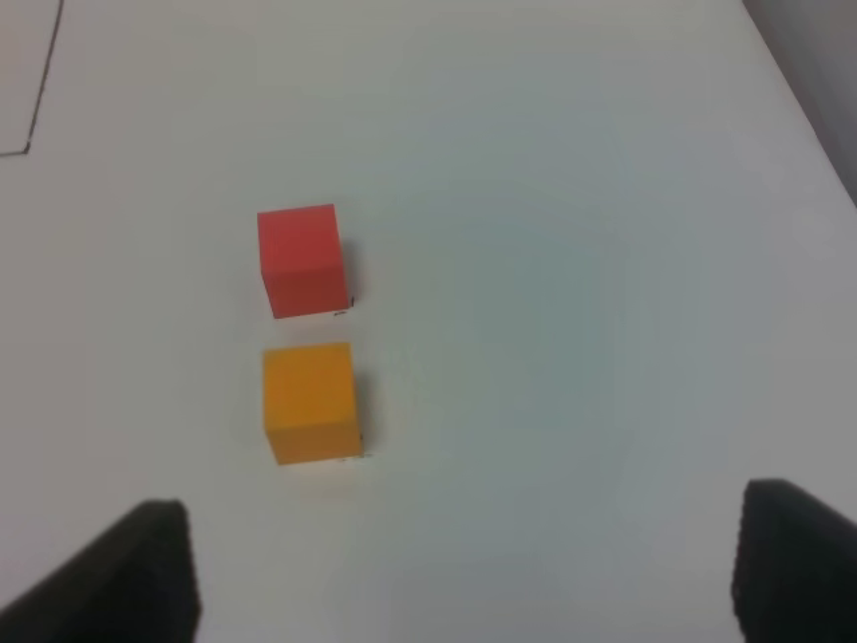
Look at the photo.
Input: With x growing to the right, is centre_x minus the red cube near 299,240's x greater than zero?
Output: Yes.
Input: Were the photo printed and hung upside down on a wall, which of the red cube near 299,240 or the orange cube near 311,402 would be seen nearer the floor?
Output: The red cube.
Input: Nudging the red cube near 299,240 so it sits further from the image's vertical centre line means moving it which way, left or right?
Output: Left.
